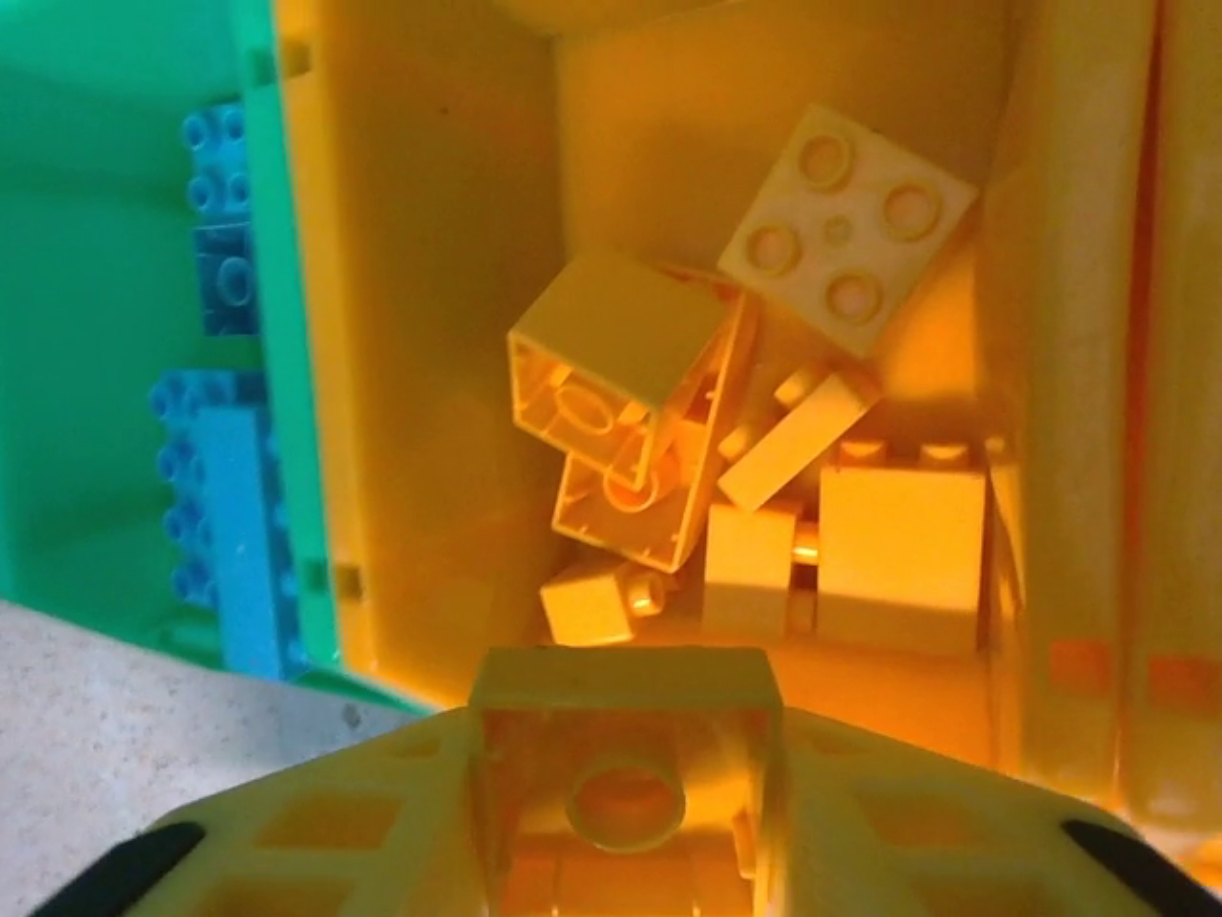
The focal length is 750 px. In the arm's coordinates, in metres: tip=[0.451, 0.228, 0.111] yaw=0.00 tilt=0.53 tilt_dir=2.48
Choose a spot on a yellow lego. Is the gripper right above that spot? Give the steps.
Yellow lego: at (627, 698)
Where the gripper would land: (625, 743)
Error right in the image ≈ 0.004 m
Error up in the image ≈ 0.011 m
Image right, in the arm's axes = (cos(yaw), sin(yaw)) = (cos(0.00), sin(0.00)) = (1.000, 0.000)
Image up, in the arm's axes = (-sin(yaw), cos(yaw)) = (0.000, 1.000)
Move = error right · image right + error up · image up = 0.004 · (1.000, 0.000) + 0.011 · (0.000, 1.000) = (0.004, 0.011) m
New position = tip + move = (0.451, 0.228) + (0.004, 0.011) = (0.455, 0.239) m
Length of the move = √(0.004² + 0.011²) = 0.012 m
Lined up (within 0.02 m)? 0.012 < 0.02, so yes
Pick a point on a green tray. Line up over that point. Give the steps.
Green tray: at (96, 287)
Where the gripper would land: (625, 743)
Error right in the image ≈ -0.193 m
Error up in the image ≈ 0.070 m
Image right, in the arm's axes = (cos(yaw), sin(yaw)) = (cos(0.00), sin(0.00)) = (1.000, 0.000)
Image up, in the arm's axes = (-sin(yaw), cos(yaw)) = (0.000, 1.000)
Move = error right · image right + error up · image up = -0.193 · (1.000, 0.000) + 0.070 · (0.000, 1.000) = (-0.193, 0.070) m
New position = tip + move = (0.451, 0.228) + (-0.193, 0.070) = (0.258, 0.298) m
Length of the move = √((-0.193)² + 0.070²) = 0.205 m
Lined up before the move (within 0.02 m)? 0.205 ≥ 0.02, so no
